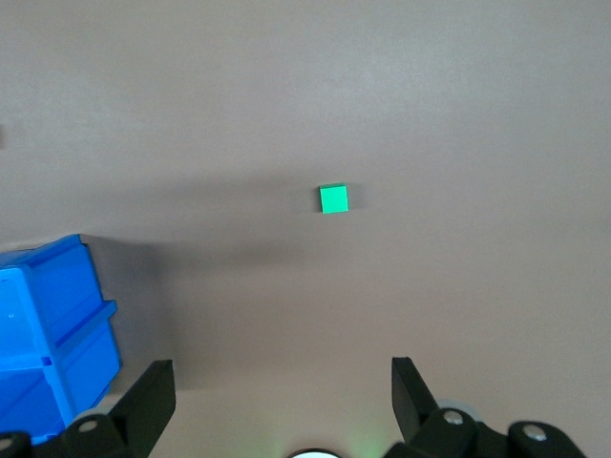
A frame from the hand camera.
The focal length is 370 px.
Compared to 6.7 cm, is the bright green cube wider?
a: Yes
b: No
b
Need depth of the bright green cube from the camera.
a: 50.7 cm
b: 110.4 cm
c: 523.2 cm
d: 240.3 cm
a
